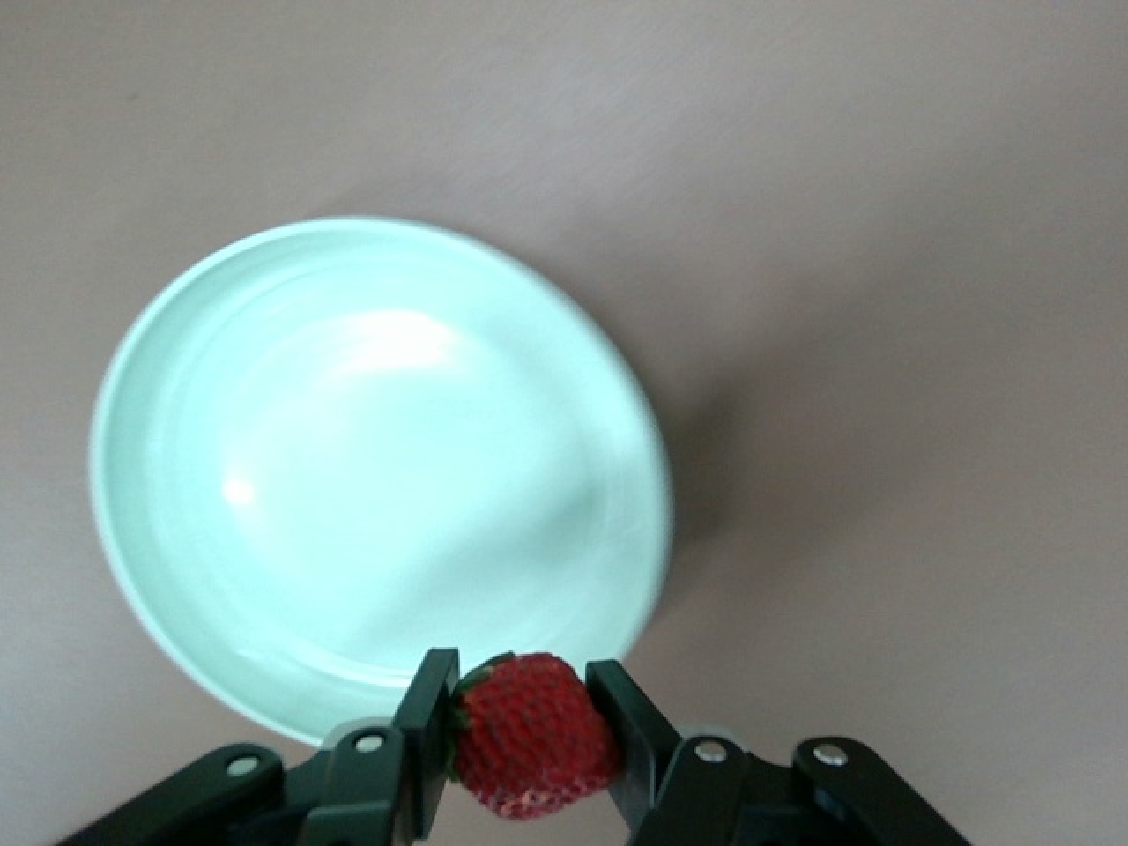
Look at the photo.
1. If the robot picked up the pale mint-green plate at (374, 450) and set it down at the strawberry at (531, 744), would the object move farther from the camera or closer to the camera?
closer
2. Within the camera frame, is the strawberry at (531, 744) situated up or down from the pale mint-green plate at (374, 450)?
down
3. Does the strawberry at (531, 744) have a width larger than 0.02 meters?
yes
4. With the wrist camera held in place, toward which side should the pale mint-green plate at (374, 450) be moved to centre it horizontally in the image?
right
